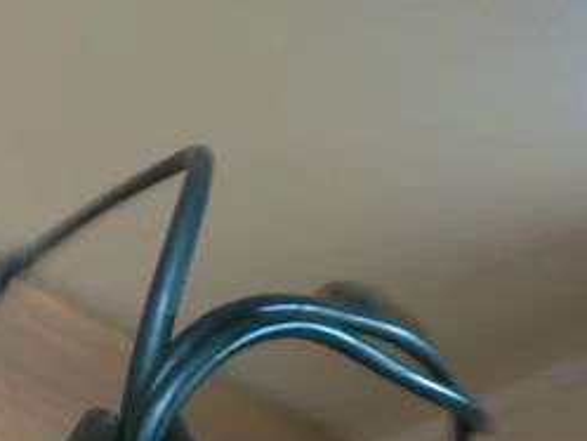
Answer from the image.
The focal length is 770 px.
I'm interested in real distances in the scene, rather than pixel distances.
<question>Compute the norm of the vector from the point at column 361, row 45 to the point at column 458, row 97.</question>
<answer>11.1 centimeters</answer>
<question>Estimate the distance from the camera to the point at column 385, row 300.</question>
<answer>87.5 centimeters</answer>
<question>Distance of the point at column 451, row 140 from the lens?</question>
<answer>71.2 centimeters</answer>
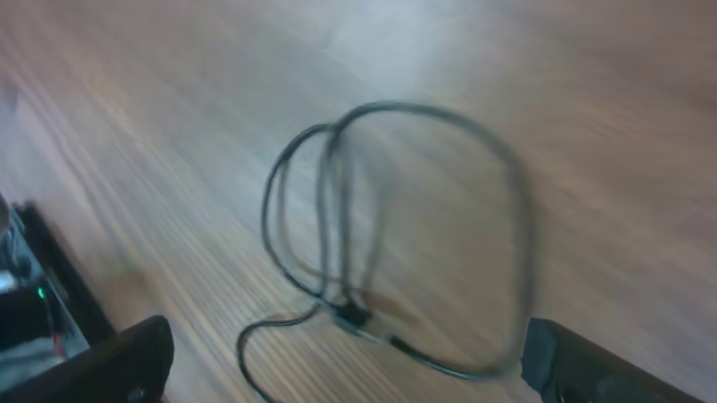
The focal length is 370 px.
<question>Compute the norm of the vector from the point at column 229, row 175 to the point at column 257, row 57.</question>
<answer>8.0 centimeters</answer>
<question>Estimate the distance from the camera to the point at column 182, row 41.</question>
<answer>26.4 centimeters</answer>
<question>Distance of the point at column 585, row 385 from the lens?</question>
<answer>7.4 centimeters</answer>
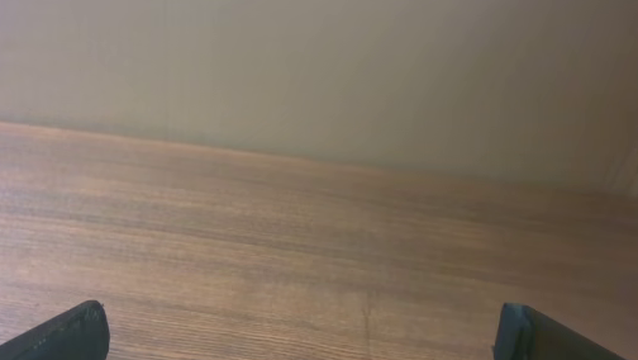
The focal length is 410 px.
<question>Compute the norm of the vector from the point at column 514, row 154 to the point at column 76, row 207.</question>
<answer>61.7 centimeters</answer>
<question>Estimate the distance from the camera to the point at column 362, row 288.</question>
<answer>39.2 centimeters</answer>
<question>Distance of the point at column 76, row 207 from the lens?</question>
<answer>44.8 centimeters</answer>
